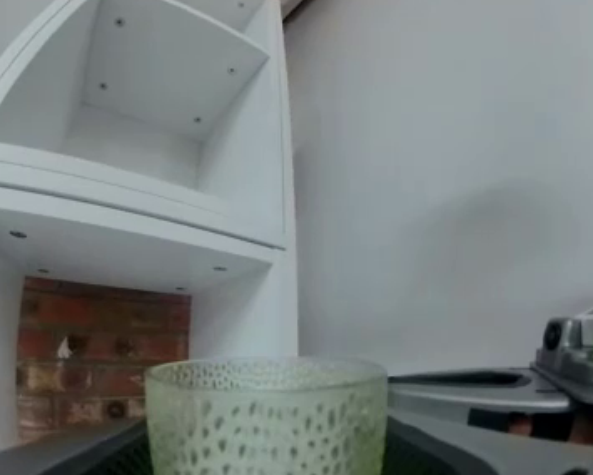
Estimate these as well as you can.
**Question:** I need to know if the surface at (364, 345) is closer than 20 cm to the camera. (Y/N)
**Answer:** N

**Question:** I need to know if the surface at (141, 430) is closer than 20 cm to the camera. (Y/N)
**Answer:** Y

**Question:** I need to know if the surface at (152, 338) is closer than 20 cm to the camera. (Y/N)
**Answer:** N

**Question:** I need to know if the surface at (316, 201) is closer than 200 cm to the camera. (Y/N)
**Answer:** Y

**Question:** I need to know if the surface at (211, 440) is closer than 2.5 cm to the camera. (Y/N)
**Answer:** N

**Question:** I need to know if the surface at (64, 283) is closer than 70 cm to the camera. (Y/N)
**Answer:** Y

